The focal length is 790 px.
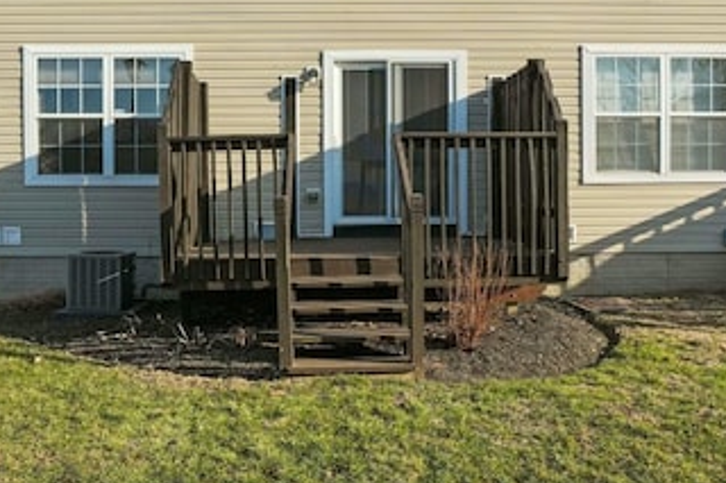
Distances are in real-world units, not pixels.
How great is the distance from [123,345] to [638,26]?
673 cm

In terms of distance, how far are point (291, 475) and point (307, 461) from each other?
181 mm

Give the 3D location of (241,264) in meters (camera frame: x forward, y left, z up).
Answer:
(6.83, 1.05, -0.18)

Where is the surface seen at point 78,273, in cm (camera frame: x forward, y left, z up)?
(817, 295, -32)

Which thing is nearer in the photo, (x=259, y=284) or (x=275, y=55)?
(x=259, y=284)

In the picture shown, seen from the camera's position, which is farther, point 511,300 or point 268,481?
point 511,300

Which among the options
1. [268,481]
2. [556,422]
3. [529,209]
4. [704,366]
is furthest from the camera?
[529,209]

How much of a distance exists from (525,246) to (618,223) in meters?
2.77

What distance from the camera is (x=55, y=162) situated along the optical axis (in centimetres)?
900

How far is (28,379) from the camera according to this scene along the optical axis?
5.79m

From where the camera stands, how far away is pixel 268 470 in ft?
14.0

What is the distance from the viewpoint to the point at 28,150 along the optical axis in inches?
352

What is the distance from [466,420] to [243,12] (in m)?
5.82

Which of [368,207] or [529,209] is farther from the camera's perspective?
[368,207]

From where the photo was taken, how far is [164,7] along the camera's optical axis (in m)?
8.88

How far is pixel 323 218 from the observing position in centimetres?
908

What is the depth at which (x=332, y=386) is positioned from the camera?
18.3ft

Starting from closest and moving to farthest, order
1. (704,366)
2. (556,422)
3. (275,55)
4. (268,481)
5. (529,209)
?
1. (268,481)
2. (556,422)
3. (704,366)
4. (529,209)
5. (275,55)

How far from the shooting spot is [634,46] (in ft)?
30.2

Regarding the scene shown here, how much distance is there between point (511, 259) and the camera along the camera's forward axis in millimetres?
6734

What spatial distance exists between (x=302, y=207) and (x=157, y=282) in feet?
6.09

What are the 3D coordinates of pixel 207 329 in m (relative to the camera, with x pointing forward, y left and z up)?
(7.33, 1.43, -0.80)

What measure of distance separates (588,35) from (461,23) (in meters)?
1.51
